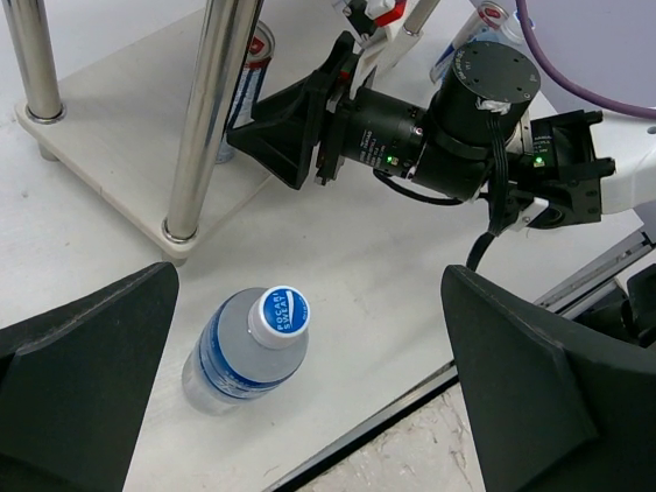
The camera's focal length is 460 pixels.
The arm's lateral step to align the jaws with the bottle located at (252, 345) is 35 mm left.
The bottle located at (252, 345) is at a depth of 252 mm.
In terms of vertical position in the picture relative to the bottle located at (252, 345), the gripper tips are further up.
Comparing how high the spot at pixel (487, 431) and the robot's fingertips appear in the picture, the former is lower.
